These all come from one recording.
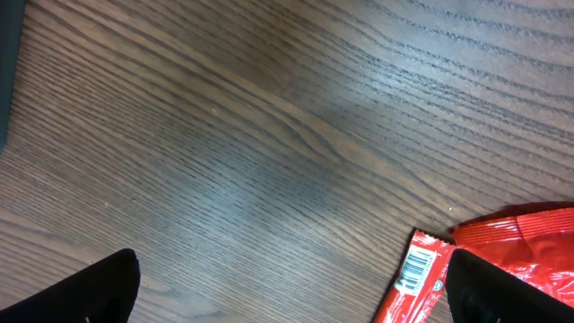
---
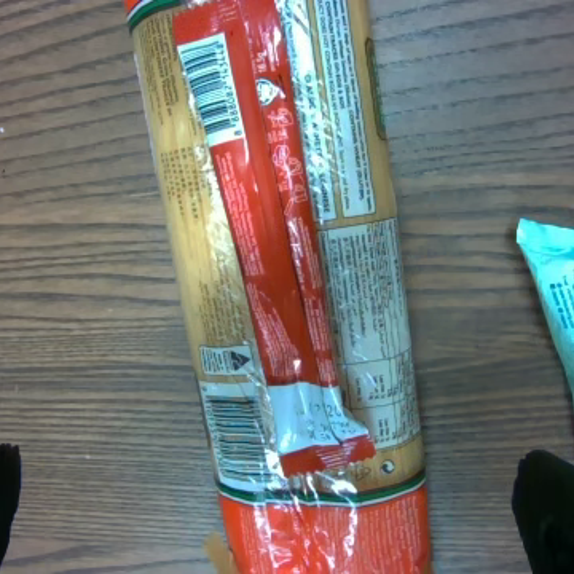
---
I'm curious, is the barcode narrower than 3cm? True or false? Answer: True
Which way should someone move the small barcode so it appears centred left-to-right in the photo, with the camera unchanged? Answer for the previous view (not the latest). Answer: Left
